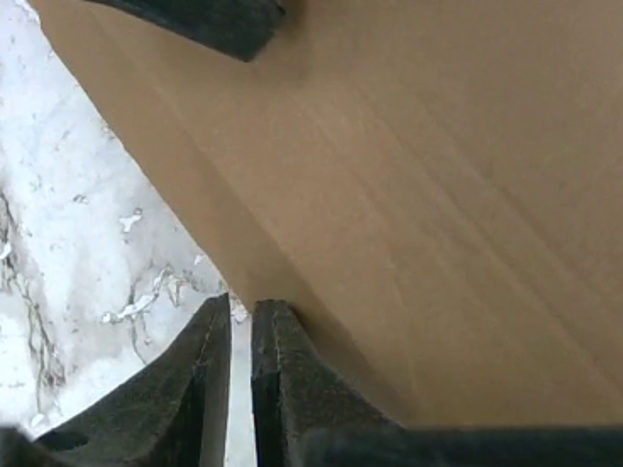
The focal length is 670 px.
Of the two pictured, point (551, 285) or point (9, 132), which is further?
point (9, 132)

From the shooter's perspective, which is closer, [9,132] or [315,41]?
[315,41]

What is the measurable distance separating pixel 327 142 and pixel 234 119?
0.080 feet

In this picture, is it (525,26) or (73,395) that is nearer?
(525,26)

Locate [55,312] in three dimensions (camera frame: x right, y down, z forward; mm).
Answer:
(-80, 24, 203)

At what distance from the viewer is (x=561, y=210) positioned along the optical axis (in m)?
0.130

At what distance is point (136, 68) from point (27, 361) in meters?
0.102

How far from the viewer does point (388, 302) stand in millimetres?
144

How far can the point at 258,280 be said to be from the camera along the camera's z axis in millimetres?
164

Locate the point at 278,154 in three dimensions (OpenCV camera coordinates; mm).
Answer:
(-8, -18, 150)

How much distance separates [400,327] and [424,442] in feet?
0.364

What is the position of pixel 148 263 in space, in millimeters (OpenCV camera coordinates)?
(-47, 8, 190)

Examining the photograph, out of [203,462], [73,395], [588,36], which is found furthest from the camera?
[73,395]

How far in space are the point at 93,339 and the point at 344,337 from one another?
0.287ft

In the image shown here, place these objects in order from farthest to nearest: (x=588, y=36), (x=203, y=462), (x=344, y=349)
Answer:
(x=344, y=349), (x=588, y=36), (x=203, y=462)

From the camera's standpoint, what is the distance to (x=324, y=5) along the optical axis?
5.57 inches

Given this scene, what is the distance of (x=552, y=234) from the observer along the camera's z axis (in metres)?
0.131

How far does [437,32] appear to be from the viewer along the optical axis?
0.134 meters

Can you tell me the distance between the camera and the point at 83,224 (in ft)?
0.650

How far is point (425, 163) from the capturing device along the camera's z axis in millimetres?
138

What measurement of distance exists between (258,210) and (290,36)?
4.0 centimetres

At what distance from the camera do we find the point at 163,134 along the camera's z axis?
6.71 inches

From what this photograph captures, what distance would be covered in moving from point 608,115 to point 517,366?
0.169ft
